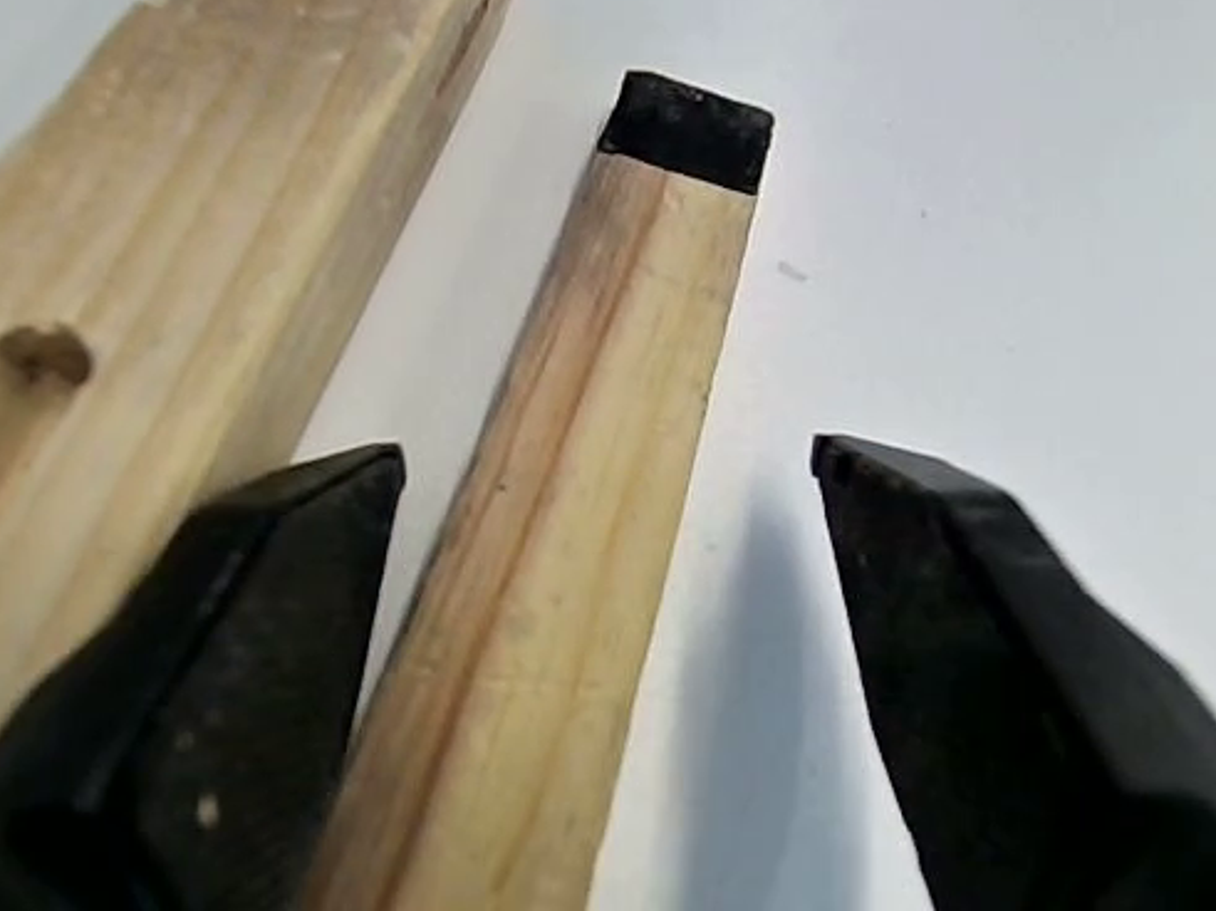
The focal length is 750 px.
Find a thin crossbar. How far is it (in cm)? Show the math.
Position in the image: (593, 441)
Edges: (460, 484), (669, 556)
Size in pixels = √((669 − 460)² + (556 − 484)²) = 221 px
Actual size ≈ 2.8 cm
Depth = focal length × actual size ÷ size in pixels = 750 × 2.8 ÷ 221 = 9.5 cm
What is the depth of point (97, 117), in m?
0.091
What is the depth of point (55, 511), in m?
0.071
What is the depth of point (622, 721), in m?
0.084
